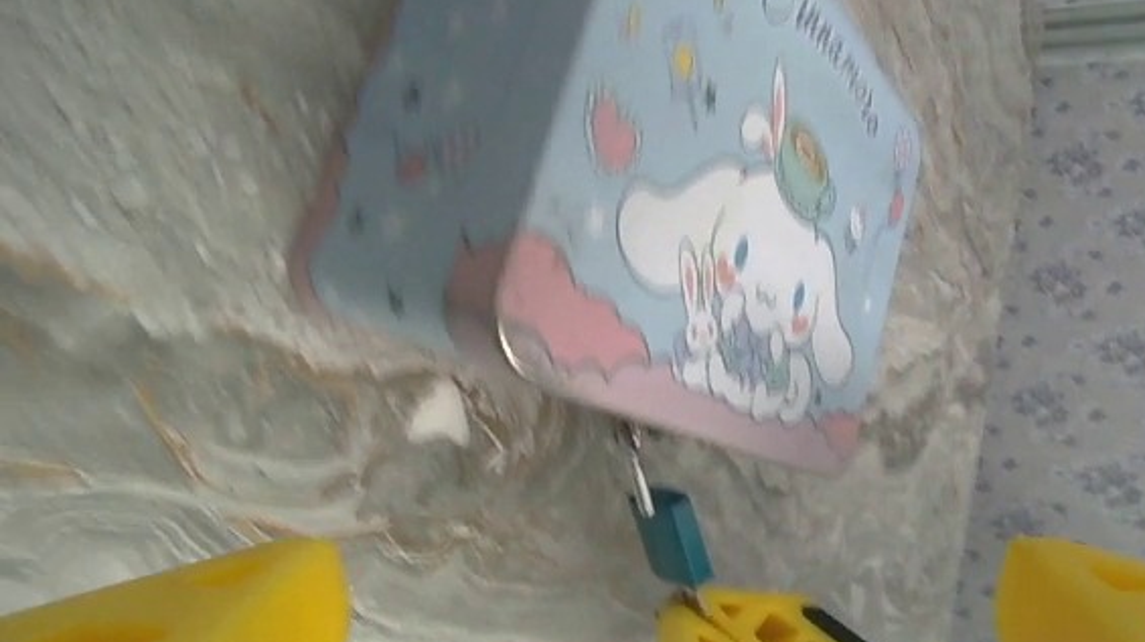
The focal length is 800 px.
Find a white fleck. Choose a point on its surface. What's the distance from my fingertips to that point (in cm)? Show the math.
Where the fingertips would meet: at (660, 578), depth ~ 9.3 cm
White fleck: at (438, 416), depth ~ 22.5 cm
Forward = object depth - fingertip depth = 22.5 - 9.3 = 13.2 cm
Right of the fingertips ~ -6.0 cm
Down from the fingertips ~ 0.3 cm
Straight-line distance = sqrt(forward**2 + right**2 + down**2) = sqrt(13.2**2 + (-6.0)**2 + 0.3**2) = 14.5 cm
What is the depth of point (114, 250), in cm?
15.6
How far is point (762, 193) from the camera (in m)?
0.201
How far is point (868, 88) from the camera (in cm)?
24.3
